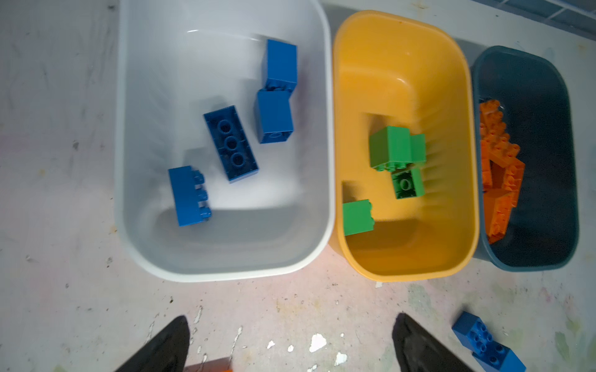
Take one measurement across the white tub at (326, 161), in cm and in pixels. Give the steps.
Actual span ≈ 16.1 cm
Edge pixels: (115, 141), (332, 141)
Span in the image = 332 - 115 = 217 px
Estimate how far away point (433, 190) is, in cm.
25.9
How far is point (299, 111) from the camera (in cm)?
23.7
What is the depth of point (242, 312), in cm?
21.8
